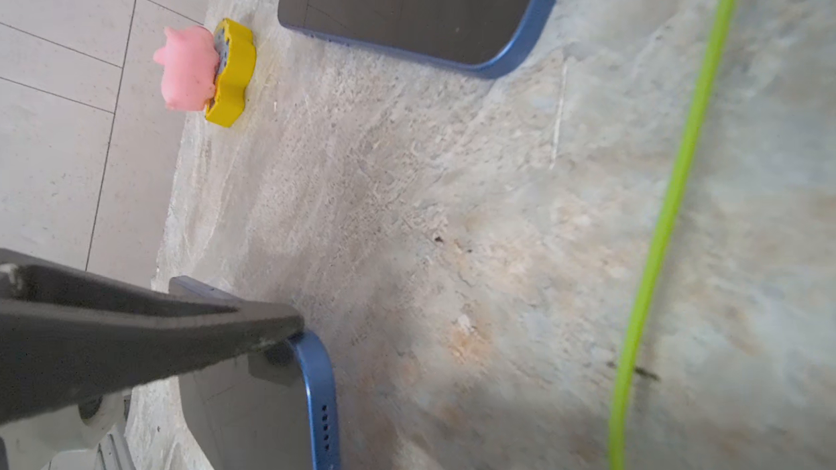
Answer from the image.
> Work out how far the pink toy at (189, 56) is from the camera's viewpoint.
25.3 cm.
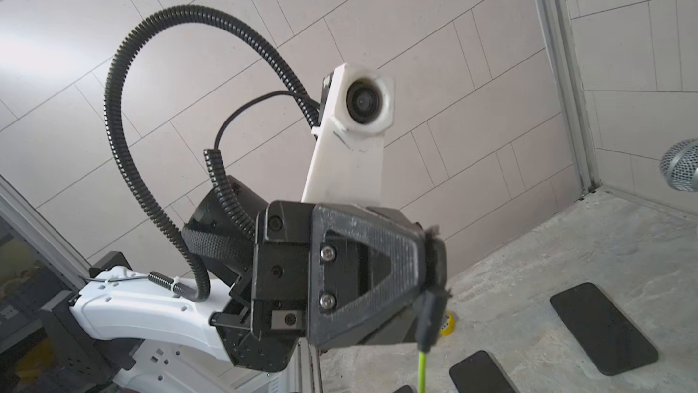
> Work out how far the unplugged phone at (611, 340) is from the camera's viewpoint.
46.8 cm.
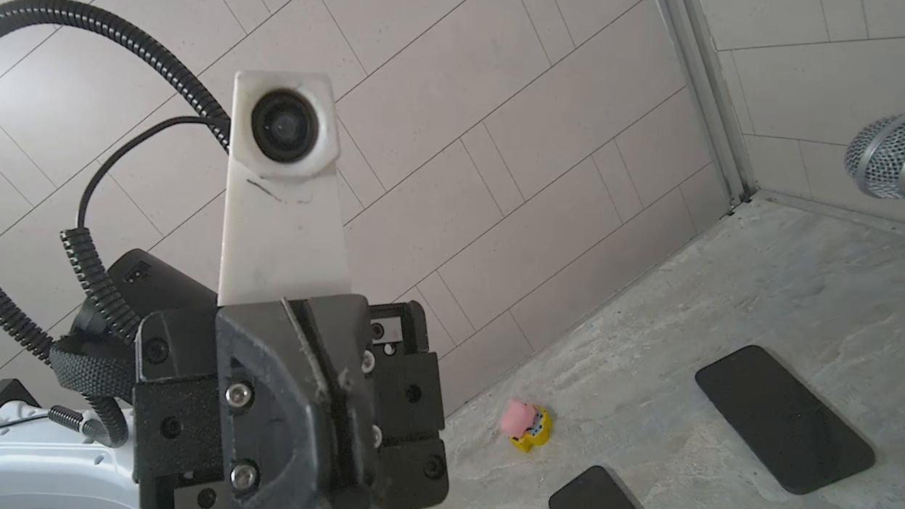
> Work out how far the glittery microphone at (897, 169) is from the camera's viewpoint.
29.6 cm.
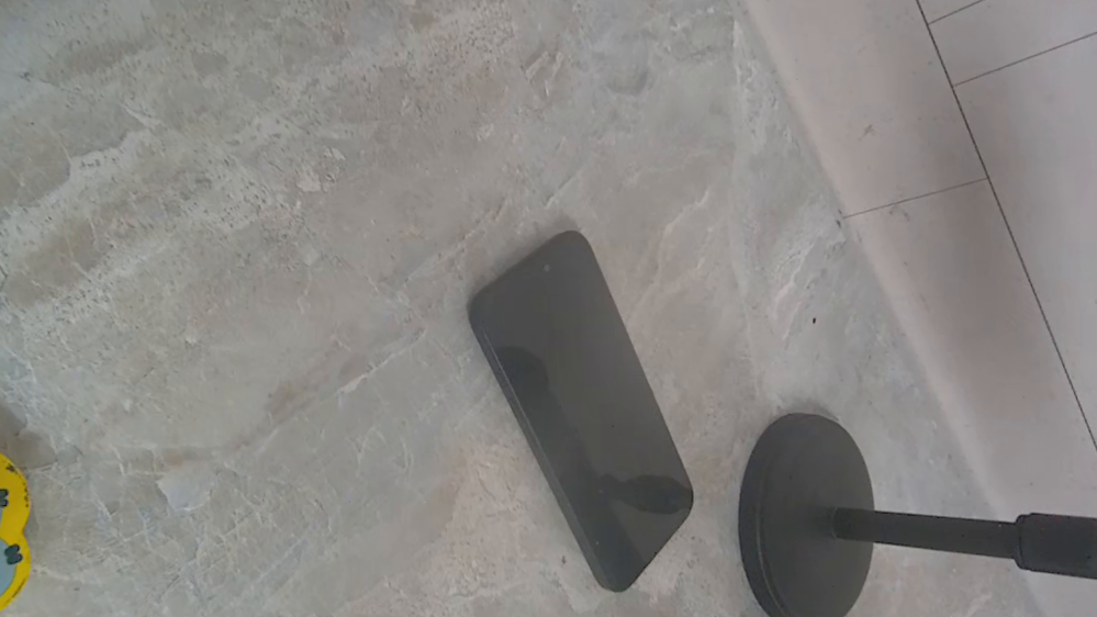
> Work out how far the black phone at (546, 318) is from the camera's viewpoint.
31.6 cm.
